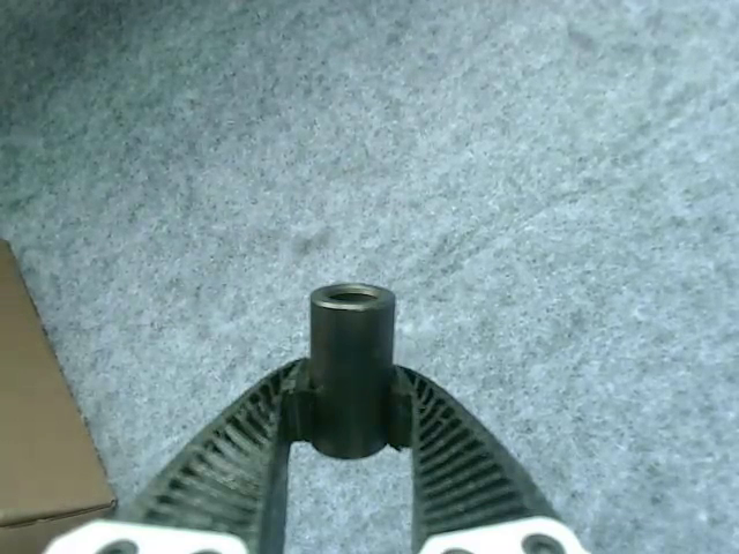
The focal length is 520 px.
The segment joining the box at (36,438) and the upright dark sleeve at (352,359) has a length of 6 inches.
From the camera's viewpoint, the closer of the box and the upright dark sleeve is the upright dark sleeve.
